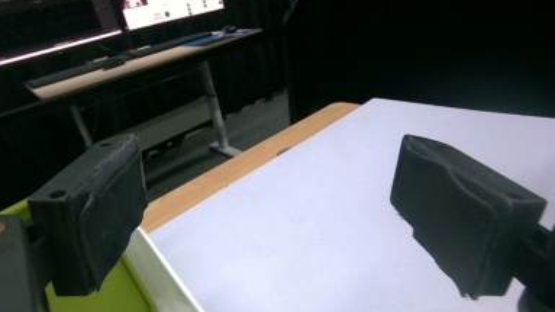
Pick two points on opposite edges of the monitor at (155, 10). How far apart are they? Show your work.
Real span ≈ 54.1 cm
Edges: (120, 10), (218, 10)
Apparent span = 218 - 120 = 98 px
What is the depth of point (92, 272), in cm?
7.4
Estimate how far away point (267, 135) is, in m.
2.137
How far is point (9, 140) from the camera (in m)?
1.629
